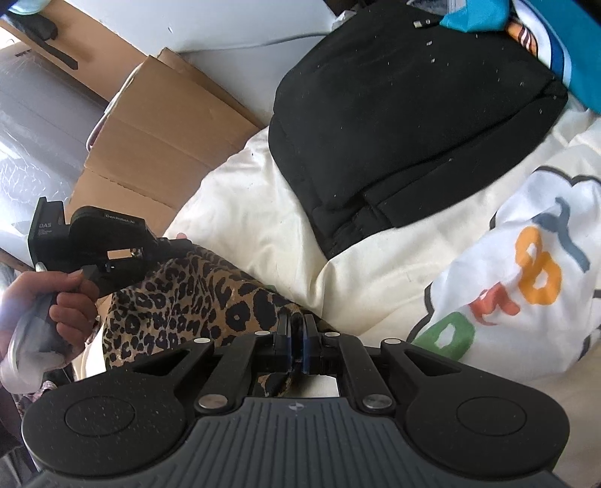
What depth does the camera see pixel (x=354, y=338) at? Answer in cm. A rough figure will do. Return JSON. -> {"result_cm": 9}
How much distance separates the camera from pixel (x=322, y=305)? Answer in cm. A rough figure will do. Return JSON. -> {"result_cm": 19}
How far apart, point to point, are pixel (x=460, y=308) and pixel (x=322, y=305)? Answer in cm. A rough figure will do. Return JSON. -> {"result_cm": 9}
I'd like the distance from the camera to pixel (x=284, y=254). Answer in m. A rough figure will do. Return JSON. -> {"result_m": 0.23}
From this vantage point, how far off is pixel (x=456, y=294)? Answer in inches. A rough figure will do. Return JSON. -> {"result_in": 5}
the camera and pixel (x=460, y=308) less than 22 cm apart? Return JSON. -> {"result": true}
